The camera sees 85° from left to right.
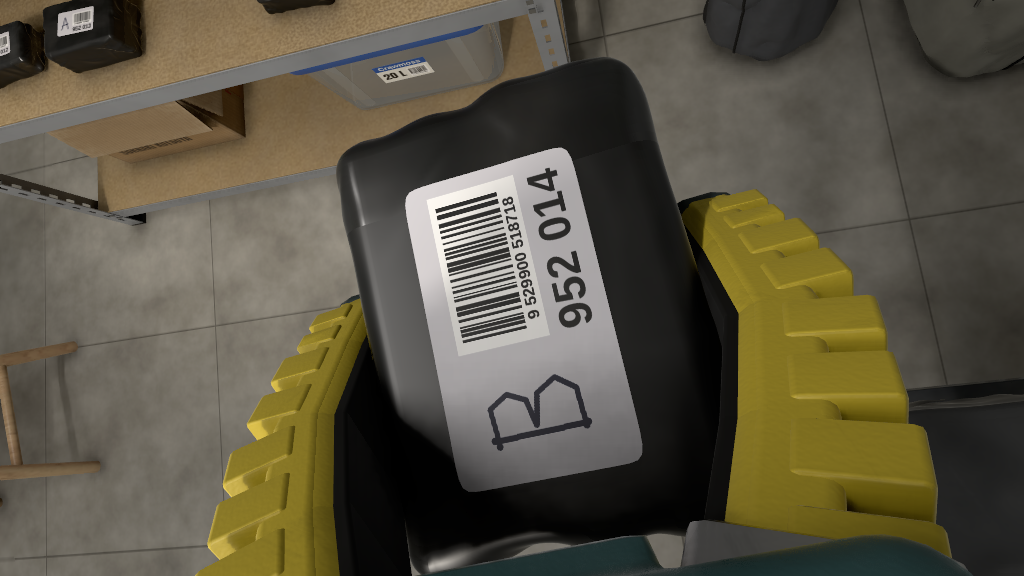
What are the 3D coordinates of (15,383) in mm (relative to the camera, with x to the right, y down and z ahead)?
(-1279, 246, 1444)

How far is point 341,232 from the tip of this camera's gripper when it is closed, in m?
1.23

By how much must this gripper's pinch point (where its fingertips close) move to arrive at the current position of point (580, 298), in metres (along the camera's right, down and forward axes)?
(0.006, -0.001, -0.033)

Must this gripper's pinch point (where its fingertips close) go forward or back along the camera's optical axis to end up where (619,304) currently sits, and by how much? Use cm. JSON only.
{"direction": "back", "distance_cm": 3.4}

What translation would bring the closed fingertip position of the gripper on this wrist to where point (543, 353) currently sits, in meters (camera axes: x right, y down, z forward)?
(-0.001, 0.009, -0.033)

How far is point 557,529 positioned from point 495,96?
86 mm

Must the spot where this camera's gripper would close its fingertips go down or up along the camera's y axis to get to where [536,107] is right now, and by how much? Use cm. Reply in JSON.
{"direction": "up", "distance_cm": 4.0}

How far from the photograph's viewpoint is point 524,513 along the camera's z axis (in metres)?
0.10

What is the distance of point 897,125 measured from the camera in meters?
1.08

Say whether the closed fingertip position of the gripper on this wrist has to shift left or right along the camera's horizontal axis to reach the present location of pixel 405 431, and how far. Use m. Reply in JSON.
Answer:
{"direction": "left", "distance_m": 0.028}

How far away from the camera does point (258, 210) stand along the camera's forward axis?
1351 mm

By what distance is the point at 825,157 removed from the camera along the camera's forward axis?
109.7 cm

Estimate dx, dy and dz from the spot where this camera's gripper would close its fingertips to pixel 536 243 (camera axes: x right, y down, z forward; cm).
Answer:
(-0.2, -1.2, -3.0)

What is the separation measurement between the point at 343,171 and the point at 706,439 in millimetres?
91

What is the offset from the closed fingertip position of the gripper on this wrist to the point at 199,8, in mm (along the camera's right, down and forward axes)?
(-471, -418, 692)

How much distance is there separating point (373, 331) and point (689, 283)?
0.06m

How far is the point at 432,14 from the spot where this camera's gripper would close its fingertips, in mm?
722

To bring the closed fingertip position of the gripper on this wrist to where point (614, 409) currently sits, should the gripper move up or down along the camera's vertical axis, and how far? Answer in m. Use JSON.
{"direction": "down", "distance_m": 0.019}

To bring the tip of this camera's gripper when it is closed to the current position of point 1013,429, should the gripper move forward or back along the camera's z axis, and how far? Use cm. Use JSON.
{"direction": "forward", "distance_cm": 20.9}

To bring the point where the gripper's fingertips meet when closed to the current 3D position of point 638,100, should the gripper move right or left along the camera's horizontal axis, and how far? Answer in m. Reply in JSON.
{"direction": "right", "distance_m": 0.018}
